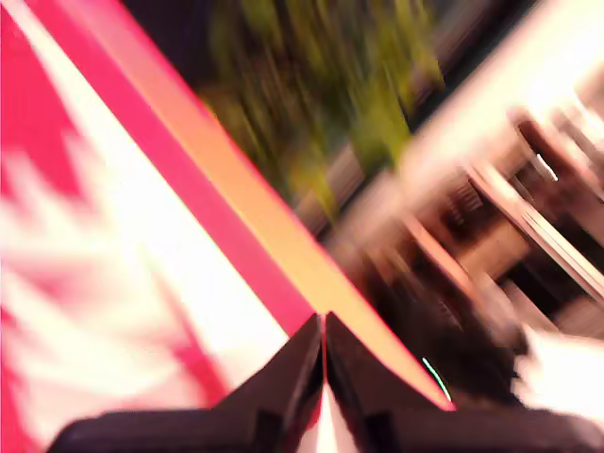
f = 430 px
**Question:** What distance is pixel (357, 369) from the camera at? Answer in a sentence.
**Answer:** The depth is 9.3 centimeters.

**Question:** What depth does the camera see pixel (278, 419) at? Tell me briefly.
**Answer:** Looks like 7.0 centimeters.

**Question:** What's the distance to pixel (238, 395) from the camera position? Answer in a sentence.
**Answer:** The camera is 8.4 centimeters from pixel (238, 395).

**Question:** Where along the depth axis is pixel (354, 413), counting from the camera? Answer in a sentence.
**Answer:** That's 8.2 centimeters.

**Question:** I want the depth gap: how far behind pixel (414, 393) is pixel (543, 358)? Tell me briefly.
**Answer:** Estimated 32.0 centimeters.

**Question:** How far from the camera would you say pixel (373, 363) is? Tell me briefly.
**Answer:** About 9.6 centimeters.

